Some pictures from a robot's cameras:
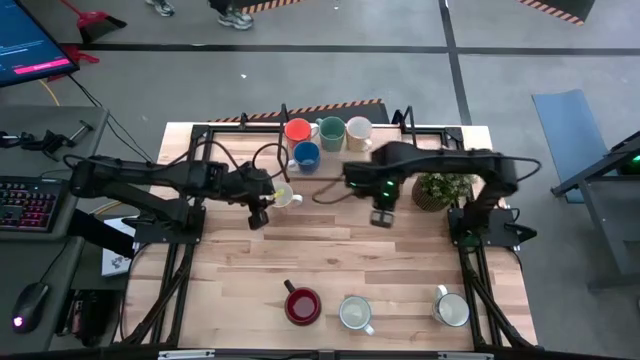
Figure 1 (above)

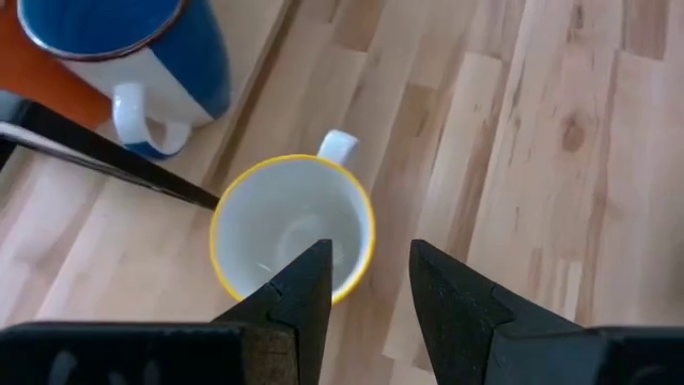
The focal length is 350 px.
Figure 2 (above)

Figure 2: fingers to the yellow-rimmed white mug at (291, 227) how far 0.180 meters
